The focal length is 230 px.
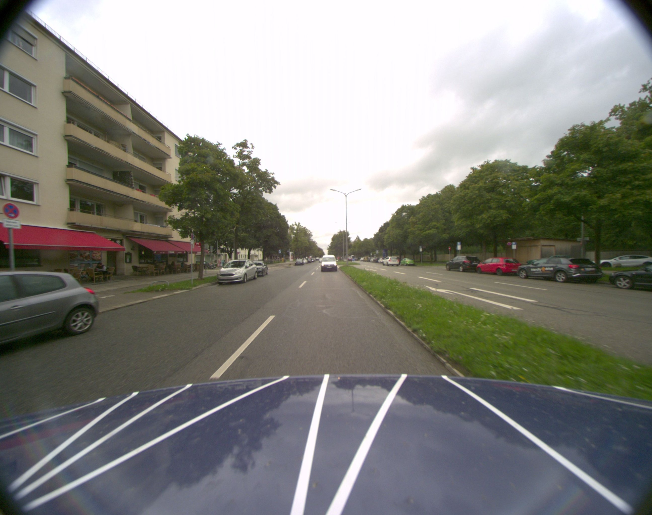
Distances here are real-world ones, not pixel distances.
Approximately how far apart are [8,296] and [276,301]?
20.1 ft

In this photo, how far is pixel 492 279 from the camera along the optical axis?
16554 millimetres

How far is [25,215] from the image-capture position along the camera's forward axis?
12.3 meters

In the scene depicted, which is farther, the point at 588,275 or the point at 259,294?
the point at 588,275

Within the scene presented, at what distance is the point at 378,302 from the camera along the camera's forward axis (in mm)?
7488

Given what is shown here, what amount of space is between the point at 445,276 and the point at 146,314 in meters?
18.9

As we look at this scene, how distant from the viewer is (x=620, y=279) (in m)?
10.7

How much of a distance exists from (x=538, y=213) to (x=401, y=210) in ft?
105

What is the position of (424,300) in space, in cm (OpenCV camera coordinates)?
(294, 123, 688)

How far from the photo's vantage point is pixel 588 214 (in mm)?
13392

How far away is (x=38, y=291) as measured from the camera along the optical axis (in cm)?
456

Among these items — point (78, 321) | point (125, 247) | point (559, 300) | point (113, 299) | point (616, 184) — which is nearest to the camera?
point (78, 321)

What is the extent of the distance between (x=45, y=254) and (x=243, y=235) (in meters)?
30.4

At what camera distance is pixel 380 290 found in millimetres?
9234

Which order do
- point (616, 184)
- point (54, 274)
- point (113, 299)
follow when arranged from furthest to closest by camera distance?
point (616, 184) → point (54, 274) → point (113, 299)

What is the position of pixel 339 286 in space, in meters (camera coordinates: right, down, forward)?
(0.70, 1.48, 13.06)

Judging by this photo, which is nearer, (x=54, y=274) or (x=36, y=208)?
(x=54, y=274)

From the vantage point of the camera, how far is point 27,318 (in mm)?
4166

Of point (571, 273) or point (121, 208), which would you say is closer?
point (571, 273)

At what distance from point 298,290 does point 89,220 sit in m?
15.4

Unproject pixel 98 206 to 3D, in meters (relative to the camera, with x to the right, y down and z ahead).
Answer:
(-18.69, -4.35, 18.70)

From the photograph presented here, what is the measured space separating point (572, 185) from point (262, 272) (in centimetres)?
2173

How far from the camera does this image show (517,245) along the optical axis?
105 feet
